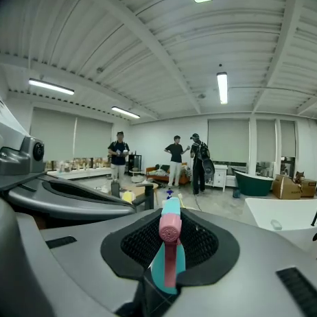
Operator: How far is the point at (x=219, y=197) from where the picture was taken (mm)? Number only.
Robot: 2310
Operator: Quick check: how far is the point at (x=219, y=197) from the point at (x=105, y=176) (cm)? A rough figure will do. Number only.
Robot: 443
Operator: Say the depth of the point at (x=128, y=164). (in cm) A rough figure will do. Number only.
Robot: 490
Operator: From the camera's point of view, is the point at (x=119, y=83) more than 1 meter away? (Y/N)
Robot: Y
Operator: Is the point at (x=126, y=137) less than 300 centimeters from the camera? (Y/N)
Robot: N
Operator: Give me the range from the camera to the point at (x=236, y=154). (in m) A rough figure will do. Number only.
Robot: 3.01
